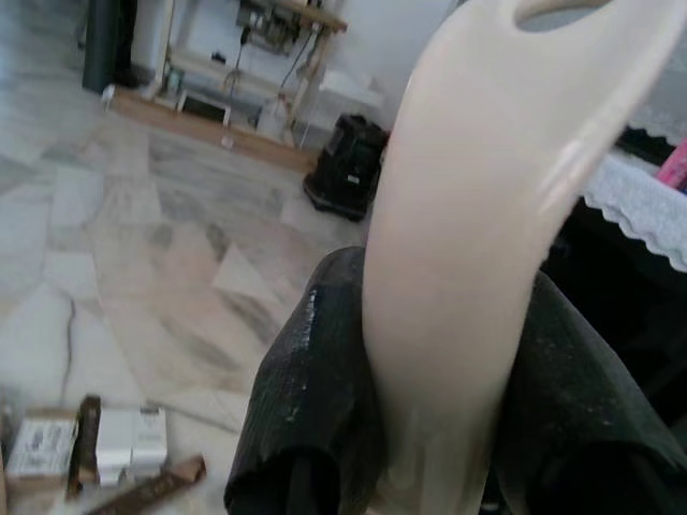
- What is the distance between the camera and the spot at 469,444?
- 6.3 centimeters.
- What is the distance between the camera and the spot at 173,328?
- 105.5 centimeters.
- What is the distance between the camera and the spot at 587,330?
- 6.0 centimeters.
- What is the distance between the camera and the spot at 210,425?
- 89.4 centimeters.
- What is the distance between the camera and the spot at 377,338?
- 6.0 centimeters.
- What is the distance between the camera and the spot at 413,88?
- 6.8 centimeters.
